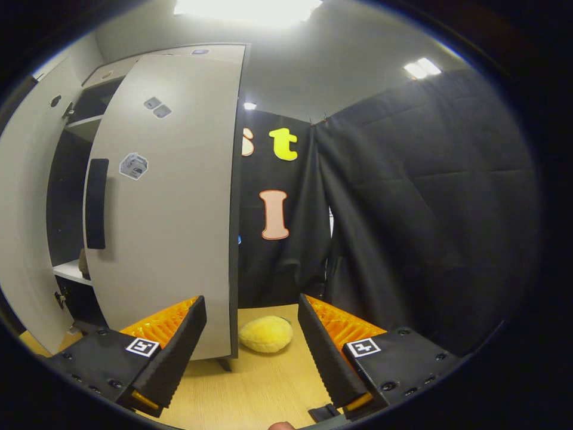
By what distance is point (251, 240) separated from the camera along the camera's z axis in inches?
40.22

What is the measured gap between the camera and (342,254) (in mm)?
1032

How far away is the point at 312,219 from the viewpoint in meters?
1.162

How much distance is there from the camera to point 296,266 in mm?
1148

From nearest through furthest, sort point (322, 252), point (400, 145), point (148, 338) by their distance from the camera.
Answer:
point (148, 338) → point (400, 145) → point (322, 252)

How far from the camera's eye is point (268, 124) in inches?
45.74

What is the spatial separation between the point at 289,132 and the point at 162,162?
114.8 cm

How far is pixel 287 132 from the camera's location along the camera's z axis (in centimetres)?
121.6

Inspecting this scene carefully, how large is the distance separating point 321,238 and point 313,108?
110.1 cm

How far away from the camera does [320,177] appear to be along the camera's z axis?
3.962ft

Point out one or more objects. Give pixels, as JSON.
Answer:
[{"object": "cabinet", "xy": [67, 197]}, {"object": "shoe", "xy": [83, 264]}]

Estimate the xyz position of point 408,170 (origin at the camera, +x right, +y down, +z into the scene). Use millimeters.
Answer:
(528, -211, 669)

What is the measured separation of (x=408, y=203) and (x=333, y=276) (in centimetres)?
61.0

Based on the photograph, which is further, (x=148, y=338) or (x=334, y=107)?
(x=334, y=107)

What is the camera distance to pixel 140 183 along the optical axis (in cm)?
21.5

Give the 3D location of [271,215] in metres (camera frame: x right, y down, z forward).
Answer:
(-0.082, 0.002, 1.081)

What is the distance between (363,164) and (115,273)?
105.1cm

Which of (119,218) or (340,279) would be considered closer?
(119,218)
